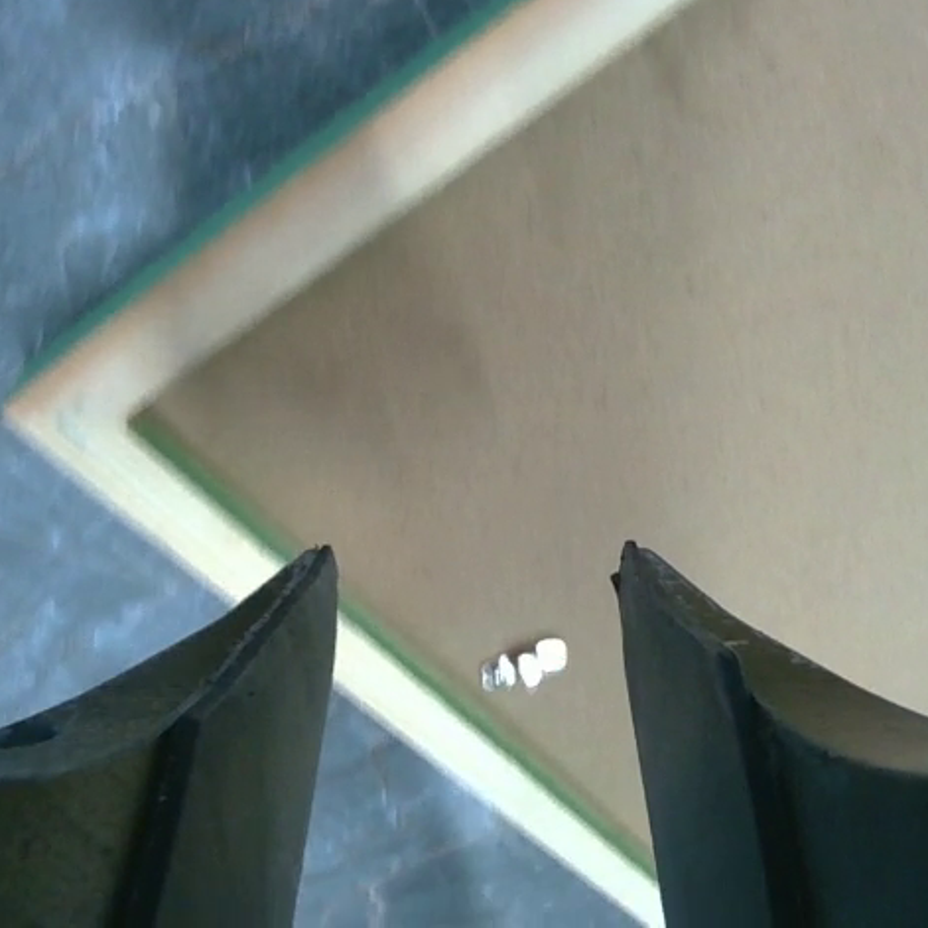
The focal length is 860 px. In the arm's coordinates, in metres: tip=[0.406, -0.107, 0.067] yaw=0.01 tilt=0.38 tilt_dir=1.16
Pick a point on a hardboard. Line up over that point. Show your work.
Hardboard: pixel (844, 322)
Going straight down, the gripper lands at: (448, 443)
Offset right in the image ≈ 0.088 m
Offset up in the image ≈ 0.022 m
Image right, in the arm's axes = (cos(yaw), sin(yaw)) = (cos(0.01), sin(0.01)) = (1.000, 0.010)
Image up, in the arm's axes = (-sin(yaw), cos(yaw)) = (-0.010, 1.000)
Move = offset right × image right + offset up × image up = 0.088 × (1.000, 0.010) + 0.022 × (-0.010, 1.000) = (0.088, 0.023) m
Target = tip + move = (0.406, -0.107) + (0.088, 0.023) = (0.494, -0.084) m
Length of the move = √(0.088² + 0.023²) = 0.091 m
Lined up to begin with (within 0.02 m)? 0.091 ≥ 0.02, so no
